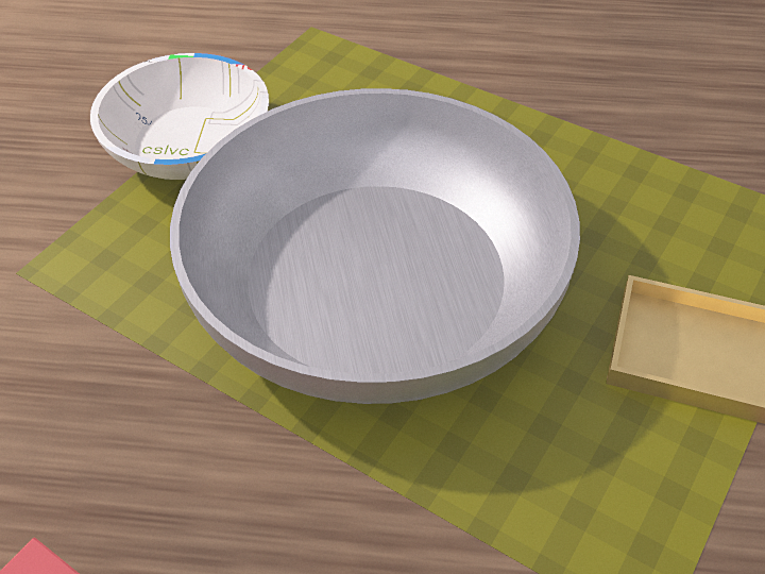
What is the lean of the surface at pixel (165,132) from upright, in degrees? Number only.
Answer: 90
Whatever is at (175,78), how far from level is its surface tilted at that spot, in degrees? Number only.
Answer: 60
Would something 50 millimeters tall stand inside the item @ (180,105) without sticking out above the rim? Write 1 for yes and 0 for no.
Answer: 0
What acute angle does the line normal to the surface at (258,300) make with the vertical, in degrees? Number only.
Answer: 0
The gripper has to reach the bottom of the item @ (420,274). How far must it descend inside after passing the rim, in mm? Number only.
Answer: 45
